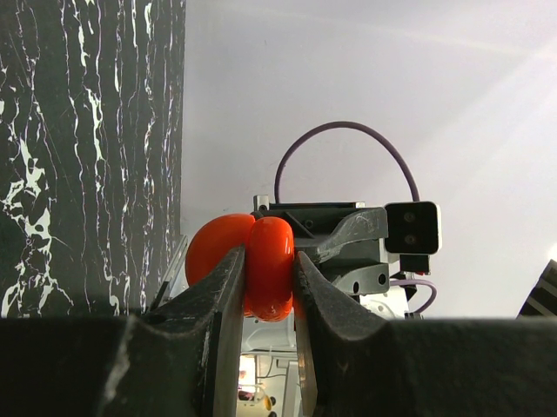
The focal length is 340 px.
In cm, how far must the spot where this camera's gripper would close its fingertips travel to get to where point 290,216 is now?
7.9

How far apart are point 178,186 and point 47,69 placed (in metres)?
0.496

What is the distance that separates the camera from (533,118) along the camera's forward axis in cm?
74.7

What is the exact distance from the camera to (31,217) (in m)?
0.217

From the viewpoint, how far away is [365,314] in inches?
2.99

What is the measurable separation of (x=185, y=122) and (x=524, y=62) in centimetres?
72.5

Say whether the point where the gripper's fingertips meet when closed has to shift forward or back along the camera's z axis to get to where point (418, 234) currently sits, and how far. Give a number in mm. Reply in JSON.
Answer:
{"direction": "forward", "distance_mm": 118}

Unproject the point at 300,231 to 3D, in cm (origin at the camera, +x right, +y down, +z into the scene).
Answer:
(1.7, 1.3, 20.9)

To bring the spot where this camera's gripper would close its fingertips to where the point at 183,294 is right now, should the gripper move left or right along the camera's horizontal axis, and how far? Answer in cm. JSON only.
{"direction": "left", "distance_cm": 2.2}

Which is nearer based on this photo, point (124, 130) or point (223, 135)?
point (124, 130)

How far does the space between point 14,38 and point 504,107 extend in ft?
2.823

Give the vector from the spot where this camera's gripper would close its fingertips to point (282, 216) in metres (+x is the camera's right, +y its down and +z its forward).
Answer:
(0.009, -0.015, 0.081)

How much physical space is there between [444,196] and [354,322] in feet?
2.718

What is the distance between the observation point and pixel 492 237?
840 mm

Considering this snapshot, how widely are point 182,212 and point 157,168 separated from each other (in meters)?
0.281

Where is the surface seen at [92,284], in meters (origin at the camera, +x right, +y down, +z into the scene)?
(-0.170, 0.070, 0.321)

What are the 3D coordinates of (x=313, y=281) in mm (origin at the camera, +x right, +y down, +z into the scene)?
(12, 21, 100)

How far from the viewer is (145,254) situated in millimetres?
496

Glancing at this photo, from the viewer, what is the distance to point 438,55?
699mm

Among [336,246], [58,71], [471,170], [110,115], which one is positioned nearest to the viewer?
[336,246]

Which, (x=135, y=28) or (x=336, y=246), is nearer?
(x=336, y=246)

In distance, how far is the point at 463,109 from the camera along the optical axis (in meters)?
0.734

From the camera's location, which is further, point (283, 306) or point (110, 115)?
point (110, 115)

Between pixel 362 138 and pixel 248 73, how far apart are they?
28.1cm

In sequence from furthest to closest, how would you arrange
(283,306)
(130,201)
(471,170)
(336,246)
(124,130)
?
(471,170)
(130,201)
(124,130)
(336,246)
(283,306)

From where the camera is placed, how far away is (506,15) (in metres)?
0.682

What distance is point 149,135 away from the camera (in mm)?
466
